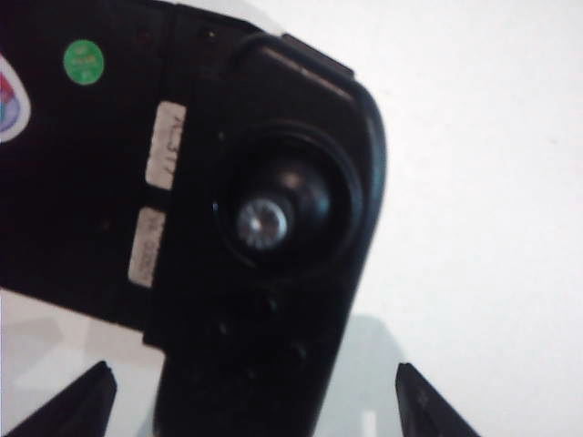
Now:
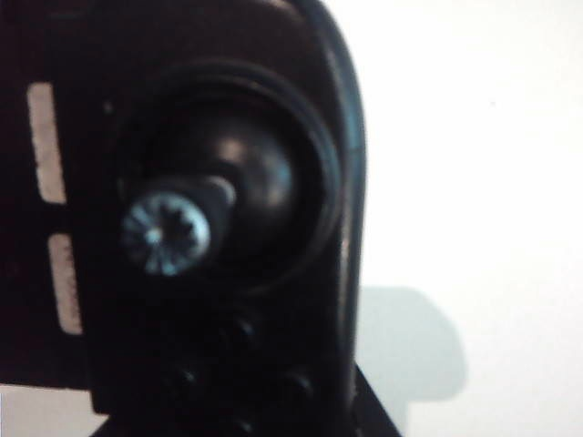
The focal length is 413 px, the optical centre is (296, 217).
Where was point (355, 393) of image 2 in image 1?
on the gripper
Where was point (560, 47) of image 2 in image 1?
out of view
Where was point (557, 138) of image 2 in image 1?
out of view
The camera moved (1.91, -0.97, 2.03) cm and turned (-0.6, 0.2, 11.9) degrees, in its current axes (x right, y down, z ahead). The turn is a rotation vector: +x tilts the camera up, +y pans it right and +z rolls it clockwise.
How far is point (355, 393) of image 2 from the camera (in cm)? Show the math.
Match in image 1: it moves with the camera, so can't triangulate
Depth ≈ 8.4 cm
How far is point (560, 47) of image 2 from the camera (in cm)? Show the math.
Match in image 1: out of view, so can't triangulate
Depth ≈ 8.2 cm
